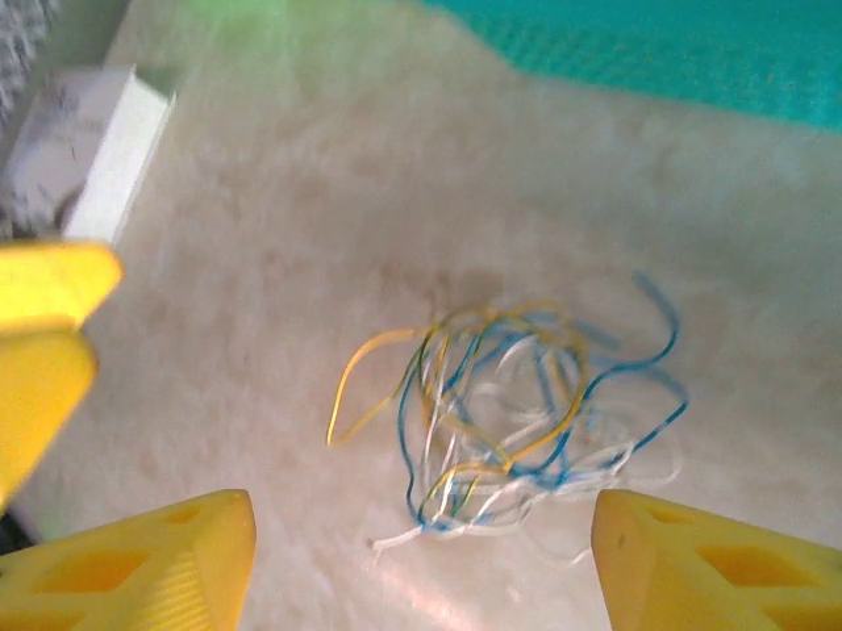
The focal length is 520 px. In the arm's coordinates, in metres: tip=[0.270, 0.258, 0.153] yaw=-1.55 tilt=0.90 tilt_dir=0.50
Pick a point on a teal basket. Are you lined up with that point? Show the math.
Teal basket: at (746, 55)
Where the gripper would land if it went straight down: (597, 499)
Offset right in the picture ≈ 0.076 m
Offset up in the picture ≈ 0.135 m
Picture right, in the arm's axes = (cos(yaw), sin(yaw)) = (cos(-1.55), sin(-1.55)) = (0.021, -1.000)
Picture up, in the arm's axes = (-sin(yaw), cos(yaw)) = (1.000, 0.021)
Move = offset right * picture right + offset up * picture up = 0.076 * (0.021, -1.000) + 0.135 * (1.000, 0.021) = (0.137, -0.073) m
New position = tip + move = (0.270, 0.258) + (0.137, -0.073) = (0.407, 0.185) m
Length of the move = sqrt(0.137^2 + (-0.073)^2) = 0.155 m
Lined up (within 0.02 m)? 0.155 >= 0.02, so no
